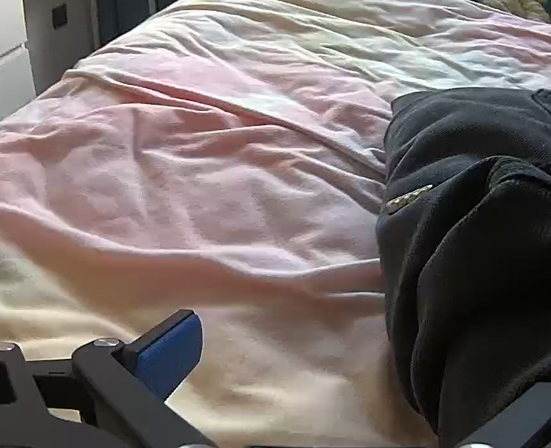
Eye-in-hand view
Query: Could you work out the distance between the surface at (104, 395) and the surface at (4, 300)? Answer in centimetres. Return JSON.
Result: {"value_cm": 16.2}
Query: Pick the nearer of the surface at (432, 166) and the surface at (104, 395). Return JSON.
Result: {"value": "surface at (104, 395)"}
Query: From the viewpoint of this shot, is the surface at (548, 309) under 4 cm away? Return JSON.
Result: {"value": false}
